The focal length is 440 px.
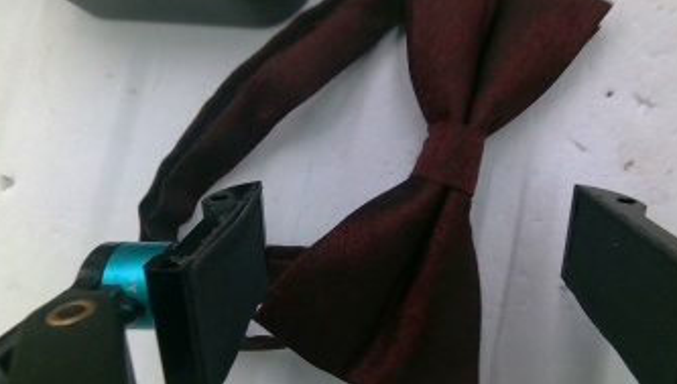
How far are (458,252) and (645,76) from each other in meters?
0.07

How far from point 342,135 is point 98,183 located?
8.8cm

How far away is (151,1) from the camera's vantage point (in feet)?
0.47

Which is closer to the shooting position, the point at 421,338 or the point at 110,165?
the point at 421,338

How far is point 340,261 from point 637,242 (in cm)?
6.2

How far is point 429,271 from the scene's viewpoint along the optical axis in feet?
0.35

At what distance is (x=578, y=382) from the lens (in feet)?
0.36

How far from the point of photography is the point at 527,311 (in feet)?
0.38

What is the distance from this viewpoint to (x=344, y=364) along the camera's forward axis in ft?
0.36

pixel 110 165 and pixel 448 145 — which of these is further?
pixel 110 165

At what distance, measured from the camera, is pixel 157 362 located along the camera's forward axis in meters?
0.13

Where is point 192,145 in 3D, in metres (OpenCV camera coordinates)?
(-0.043, -0.014, 0.135)

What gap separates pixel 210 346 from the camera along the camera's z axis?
2.88 inches

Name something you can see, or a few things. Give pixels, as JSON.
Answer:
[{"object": "dark maroon bow tie", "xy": [419, 240]}]

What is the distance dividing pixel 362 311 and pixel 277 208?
0.05 m

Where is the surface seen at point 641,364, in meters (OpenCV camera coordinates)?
(0.050, 0.029, 0.069)

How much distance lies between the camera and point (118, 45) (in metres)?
0.16

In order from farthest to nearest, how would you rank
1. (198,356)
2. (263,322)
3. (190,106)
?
(190,106) → (263,322) → (198,356)
